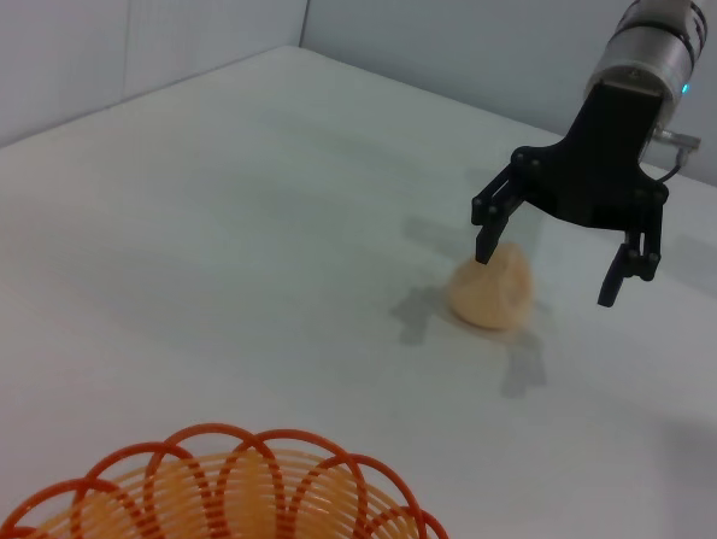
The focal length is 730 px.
| camera range to the pastry at (x=493, y=289) (mm) | 449 |
| the spot at pixel (x=400, y=302) camera depth (mm) | 452 |
| the spot at pixel (x=711, y=502) distance from lens (mm) | 368 |
| measured distance the pastry at (x=493, y=289) to the spot at pixel (x=370, y=470) (mm) | 166 |
| the spot at pixel (x=122, y=361) depth from viewpoint (mm) | 344 |
| depth of the spot at pixel (x=325, y=521) (mm) | 283 |
| lens-to-spot at pixel (x=370, y=470) distance (mm) | 322 |
| distance camera to the spot at pixel (x=622, y=399) (mm) | 424 |
